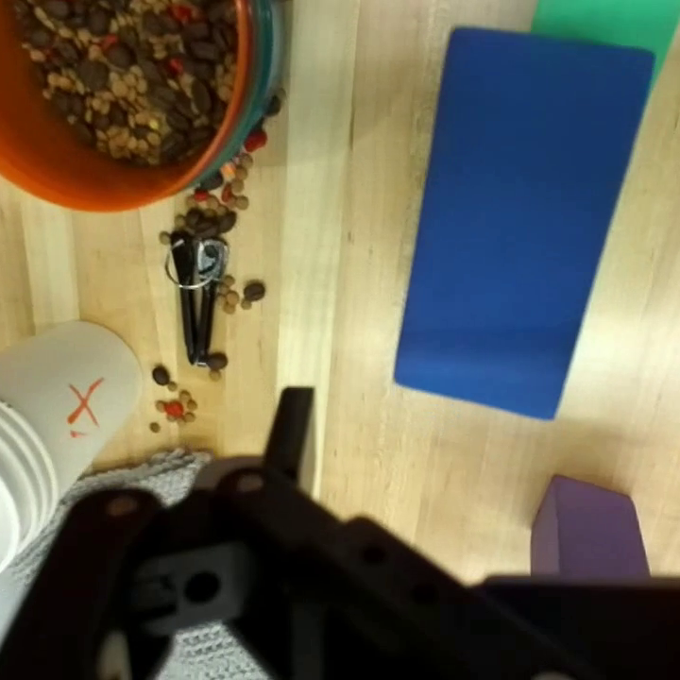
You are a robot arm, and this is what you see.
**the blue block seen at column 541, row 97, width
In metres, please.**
0.035

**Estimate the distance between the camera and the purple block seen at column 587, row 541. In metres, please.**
0.287

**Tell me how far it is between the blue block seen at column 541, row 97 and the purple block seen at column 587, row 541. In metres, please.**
0.215

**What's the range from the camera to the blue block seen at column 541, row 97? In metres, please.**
0.123

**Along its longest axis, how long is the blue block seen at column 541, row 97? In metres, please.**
0.073

